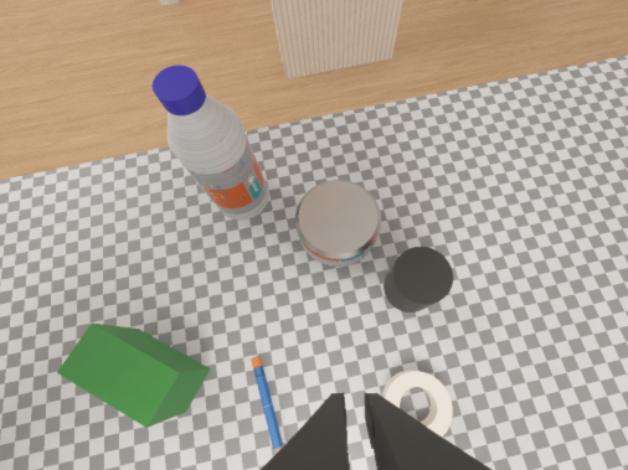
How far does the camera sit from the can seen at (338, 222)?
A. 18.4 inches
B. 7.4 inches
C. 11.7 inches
C.
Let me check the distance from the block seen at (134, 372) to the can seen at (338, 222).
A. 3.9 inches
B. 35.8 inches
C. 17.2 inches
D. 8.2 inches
D.
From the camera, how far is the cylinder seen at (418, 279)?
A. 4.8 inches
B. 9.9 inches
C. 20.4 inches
B.
